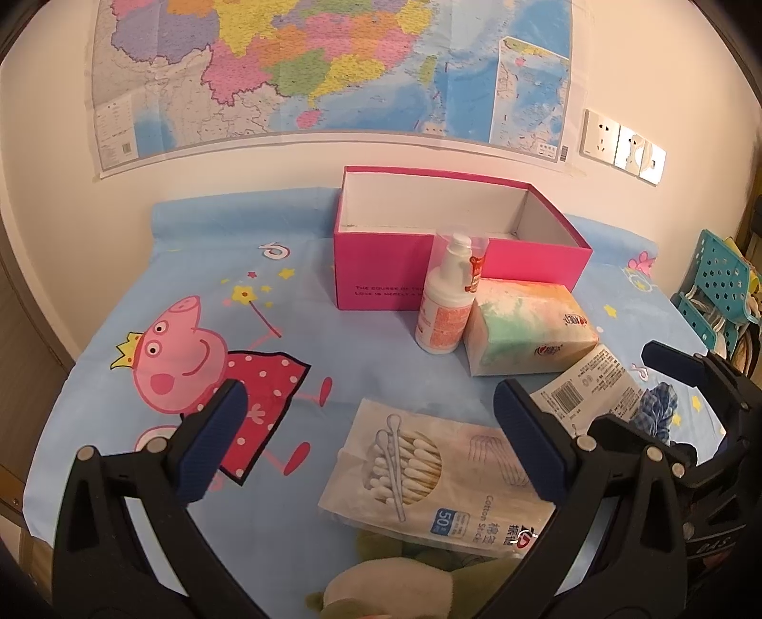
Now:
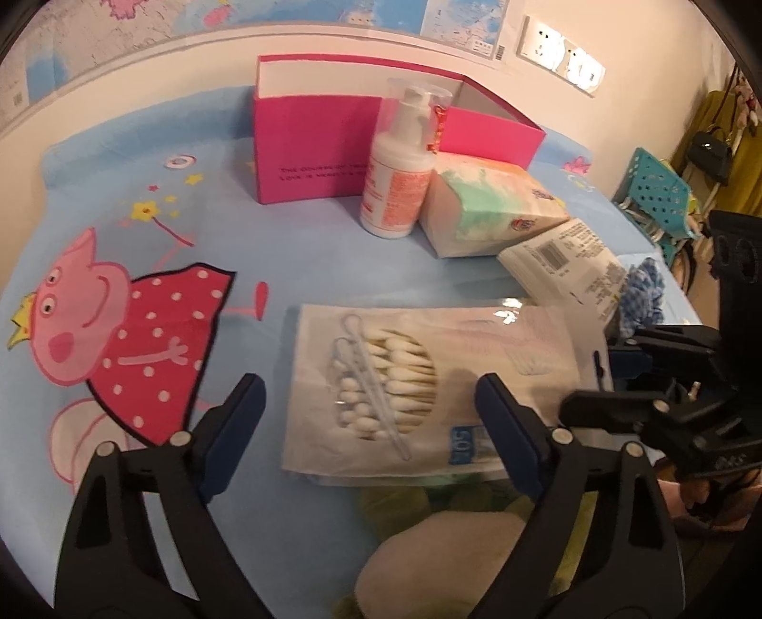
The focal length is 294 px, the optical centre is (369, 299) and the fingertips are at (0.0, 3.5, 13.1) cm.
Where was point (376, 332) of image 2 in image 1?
[408, 432]
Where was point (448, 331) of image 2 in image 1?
[461, 441]
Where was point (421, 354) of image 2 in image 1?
[435, 454]
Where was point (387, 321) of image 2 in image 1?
[419, 425]
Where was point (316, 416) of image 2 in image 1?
[351, 478]
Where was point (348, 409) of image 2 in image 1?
[376, 478]
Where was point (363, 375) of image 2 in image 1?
[391, 459]
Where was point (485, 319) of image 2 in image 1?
[492, 436]
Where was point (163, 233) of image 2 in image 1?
[257, 318]
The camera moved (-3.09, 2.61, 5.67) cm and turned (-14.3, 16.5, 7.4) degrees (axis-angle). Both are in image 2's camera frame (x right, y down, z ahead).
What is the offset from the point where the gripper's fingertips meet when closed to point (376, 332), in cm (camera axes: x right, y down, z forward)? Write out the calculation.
Same point in image 1: (408, 432)
Lens distortion: too large to triangulate
Depth ≈ 12.9 cm
Right of the camera = (x - centre x) × depth / focal length = (376 - 369) × 12.9 / 294 = 0.3 cm
Down from the camera = (y - centre y) × depth / focal length = (332 - 299) × 12.9 / 294 = 1.4 cm
Offset = (right, down, depth) - fingertips = (0.3, 1.4, 12.9) - (0.0, 3.5, 13.1) = (0.3, -2.1, -0.2) cm
Between the fingers? no
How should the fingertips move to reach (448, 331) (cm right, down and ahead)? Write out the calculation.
Same point in image 1: (461, 441)
Lens distortion: too large to triangulate
Depth ≈ 12.9 cm
Right of the camera = (x - centre x) × depth / focal length = (448 - 369) × 12.9 / 294 = 3.5 cm
Down from the camera = (y - centre y) × depth / focal length = (331 - 299) × 12.9 / 294 = 1.4 cm
Offset = (right, down, depth) - fingertips = (3.5, 1.4, 12.9) - (0.0, 3.5, 13.1) = (3.5, -2.1, -0.2) cm
Between the fingers? no
